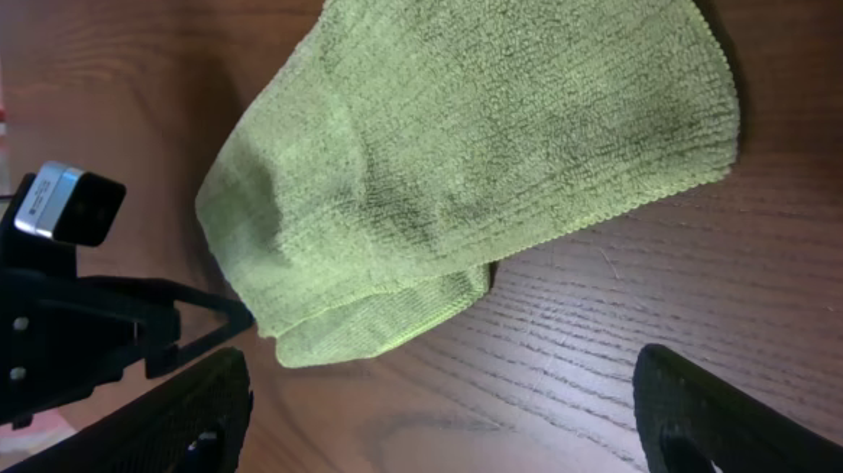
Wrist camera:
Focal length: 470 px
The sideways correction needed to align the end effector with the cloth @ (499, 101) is 2.4 cm right.
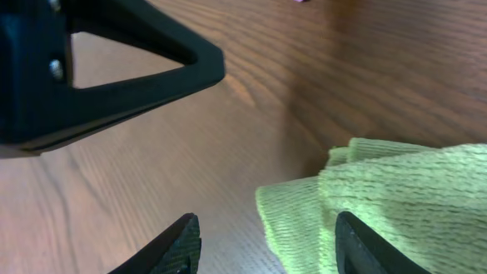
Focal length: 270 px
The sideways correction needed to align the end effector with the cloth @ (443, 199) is 9.1 cm right.
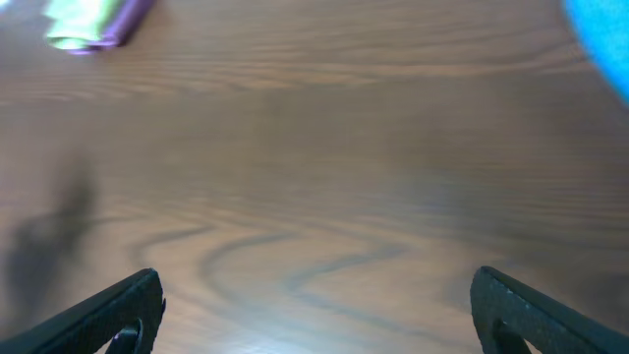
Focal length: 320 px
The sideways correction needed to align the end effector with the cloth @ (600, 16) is 26.8 cm right.
